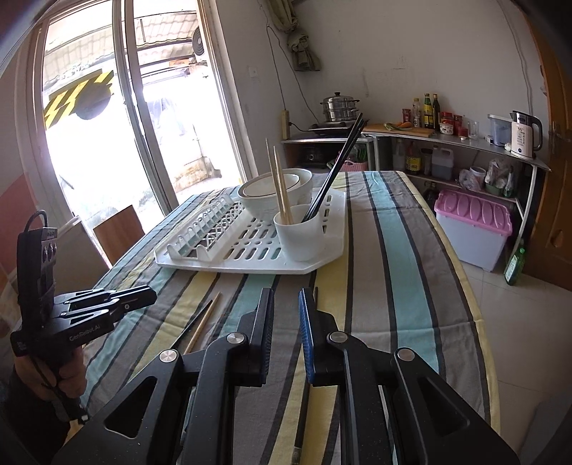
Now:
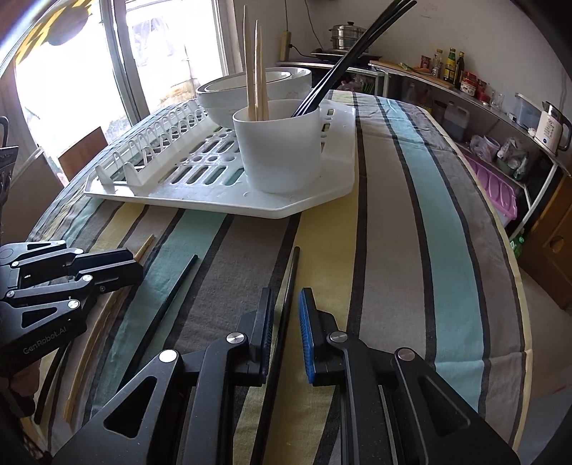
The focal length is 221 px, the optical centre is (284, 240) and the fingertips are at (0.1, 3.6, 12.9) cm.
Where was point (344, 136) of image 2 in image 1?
[338, 218]
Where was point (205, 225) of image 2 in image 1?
[263, 282]
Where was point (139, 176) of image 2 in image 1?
[208, 255]
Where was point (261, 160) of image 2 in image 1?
[292, 245]
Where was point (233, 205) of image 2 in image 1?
[278, 269]
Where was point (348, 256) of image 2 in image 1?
[343, 288]
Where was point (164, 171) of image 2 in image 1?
[225, 251]
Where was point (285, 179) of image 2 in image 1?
[306, 253]
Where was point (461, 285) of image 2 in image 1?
[411, 291]
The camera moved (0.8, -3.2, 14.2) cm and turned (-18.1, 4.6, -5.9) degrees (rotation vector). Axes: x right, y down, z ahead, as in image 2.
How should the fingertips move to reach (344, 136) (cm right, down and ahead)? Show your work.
Same point in image 1: (338, 218)
Lens distortion: too large to triangulate
Depth ≈ 22.6 cm
Right of the camera ≈ 6.9 cm
Down from the camera ≈ -11.9 cm
Offset = (right, down, depth) - fingertips = (6.9, -11.9, 22.6) - (0.1, 3.6, 12.9) = (6.8, -15.5, 9.7) cm
Between the fingers? no
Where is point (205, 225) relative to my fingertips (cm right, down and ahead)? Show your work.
Same point in image 1: (263, 282)
Lens distortion: too large to triangulate
Depth ≈ 17.3 cm
Right of the camera ≈ -6.5 cm
Down from the camera ≈ -1.2 cm
Offset = (right, down, depth) - fingertips = (-6.5, -1.2, 17.3) - (0.1, 3.6, 12.9) = (-6.6, -4.8, 4.4) cm
Between the fingers? no
